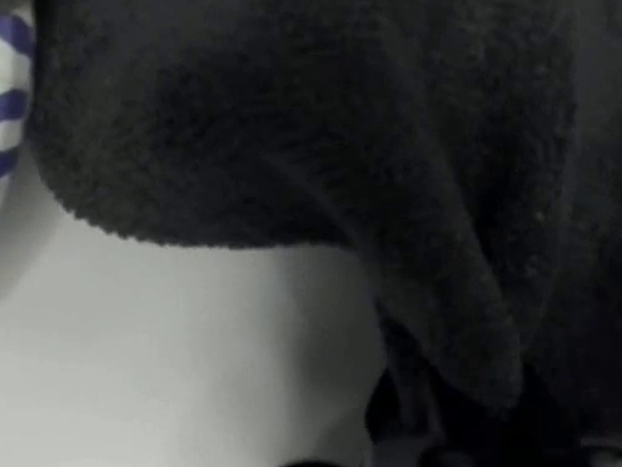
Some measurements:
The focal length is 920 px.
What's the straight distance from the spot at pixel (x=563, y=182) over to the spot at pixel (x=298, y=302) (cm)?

Best guess: 7.2cm.

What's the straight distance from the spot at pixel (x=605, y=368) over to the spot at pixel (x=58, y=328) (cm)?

Best guess: 12.0cm.

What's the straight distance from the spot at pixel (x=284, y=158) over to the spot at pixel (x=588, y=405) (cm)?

Best guess: 6.8cm.

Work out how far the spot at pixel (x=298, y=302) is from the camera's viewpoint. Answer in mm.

I'd estimate 205mm.

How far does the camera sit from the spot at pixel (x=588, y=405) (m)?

Somewhere near 0.158m.

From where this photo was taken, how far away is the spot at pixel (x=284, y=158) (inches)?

Somewhere near 5.9in.

